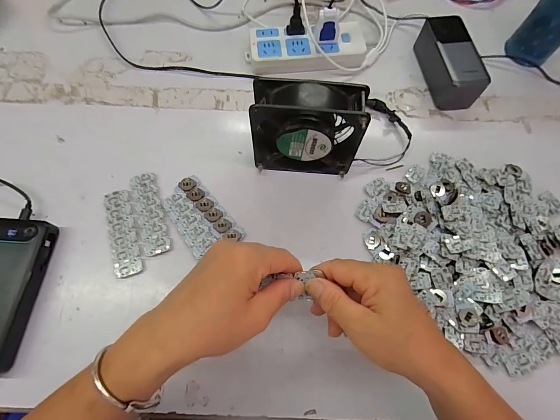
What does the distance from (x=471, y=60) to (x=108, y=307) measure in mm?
545

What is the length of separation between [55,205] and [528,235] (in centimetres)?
56.9

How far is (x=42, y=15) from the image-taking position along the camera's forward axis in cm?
51.6

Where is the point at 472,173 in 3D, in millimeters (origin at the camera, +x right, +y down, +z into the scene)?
(247, -47, 398)

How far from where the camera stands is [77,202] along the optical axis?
38.5cm

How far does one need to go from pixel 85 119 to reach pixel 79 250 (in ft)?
0.635

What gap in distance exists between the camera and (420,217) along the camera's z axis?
14.30 inches

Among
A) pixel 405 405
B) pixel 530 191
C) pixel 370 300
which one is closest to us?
pixel 370 300

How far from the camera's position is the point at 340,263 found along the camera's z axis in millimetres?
257

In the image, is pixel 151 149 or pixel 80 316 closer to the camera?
pixel 80 316

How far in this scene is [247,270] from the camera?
220 mm

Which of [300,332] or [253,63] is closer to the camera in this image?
[300,332]

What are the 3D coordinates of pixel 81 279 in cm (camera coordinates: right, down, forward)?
(-22.7, 7.9, 35.5)

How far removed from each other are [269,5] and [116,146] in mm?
348

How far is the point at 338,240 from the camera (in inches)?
14.63

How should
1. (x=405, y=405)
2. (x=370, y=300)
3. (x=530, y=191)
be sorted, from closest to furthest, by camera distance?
1. (x=370, y=300)
2. (x=405, y=405)
3. (x=530, y=191)

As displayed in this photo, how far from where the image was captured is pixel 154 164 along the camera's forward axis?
15.97 inches

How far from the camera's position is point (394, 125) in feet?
1.432

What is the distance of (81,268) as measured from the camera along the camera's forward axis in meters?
0.359

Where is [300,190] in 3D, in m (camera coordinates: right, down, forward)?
(0.027, -0.025, 0.398)

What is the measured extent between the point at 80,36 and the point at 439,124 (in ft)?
1.868

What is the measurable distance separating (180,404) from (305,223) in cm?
23.0

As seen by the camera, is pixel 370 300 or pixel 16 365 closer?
pixel 370 300
